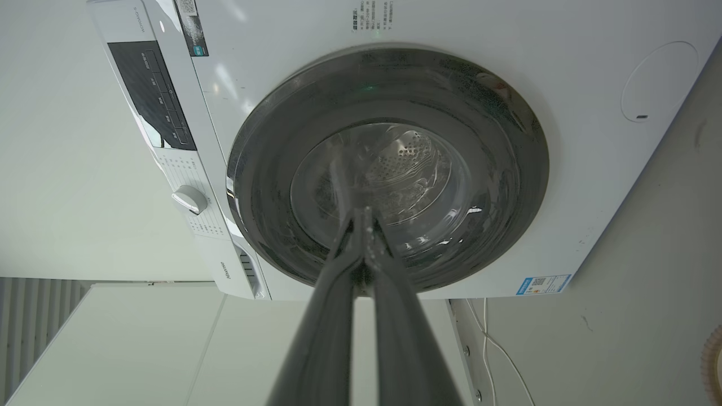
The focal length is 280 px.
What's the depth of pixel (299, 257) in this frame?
Approximately 21.5in.
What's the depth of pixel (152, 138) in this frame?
Approximately 17.2in.
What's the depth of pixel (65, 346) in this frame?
Approximately 43.3in.
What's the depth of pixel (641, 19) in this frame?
Approximately 13.1in.
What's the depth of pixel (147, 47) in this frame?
Approximately 14.2in.
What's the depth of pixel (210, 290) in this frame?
Approximately 51.1in.
